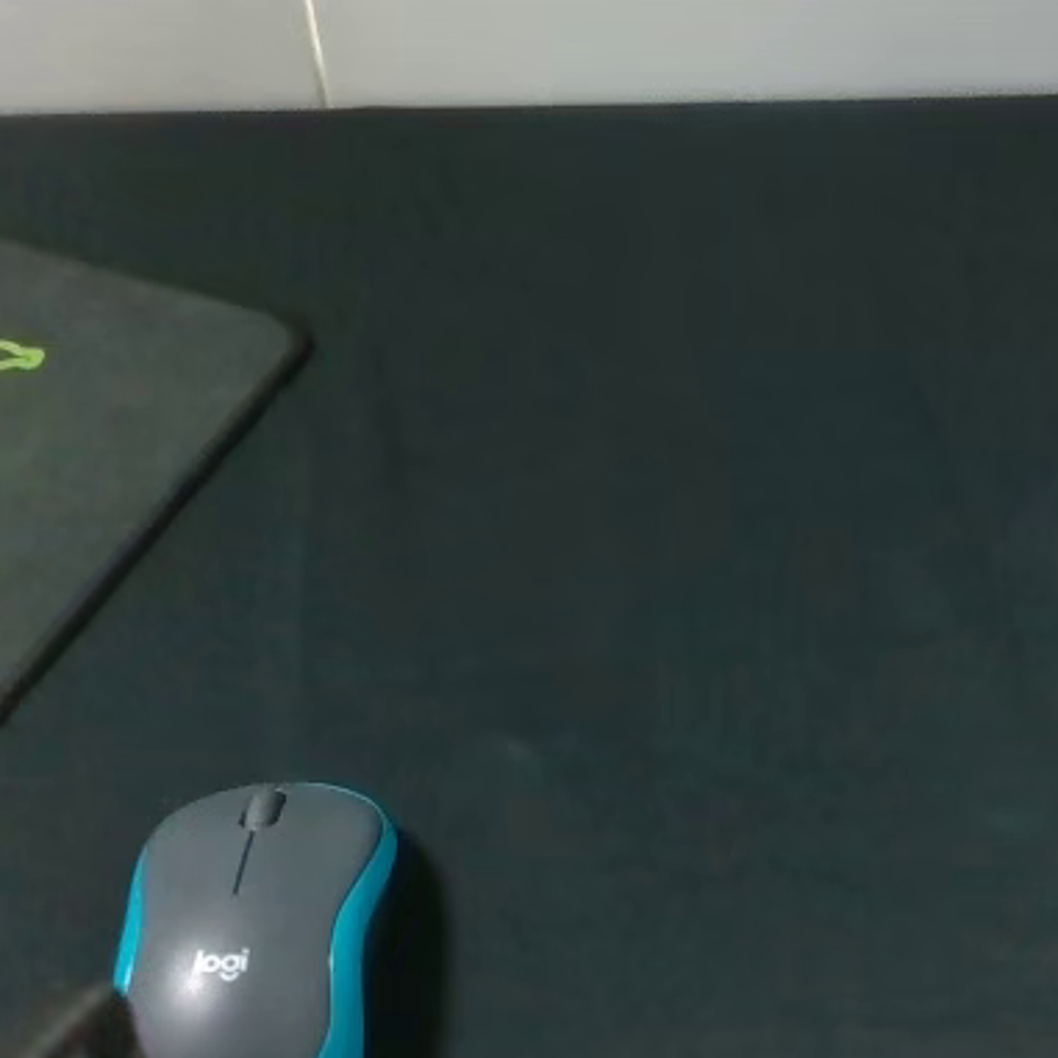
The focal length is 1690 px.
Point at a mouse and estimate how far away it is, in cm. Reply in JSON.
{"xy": [262, 962], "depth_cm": 36.5}
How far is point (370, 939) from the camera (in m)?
0.38
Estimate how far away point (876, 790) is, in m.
0.44
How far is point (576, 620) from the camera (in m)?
0.47
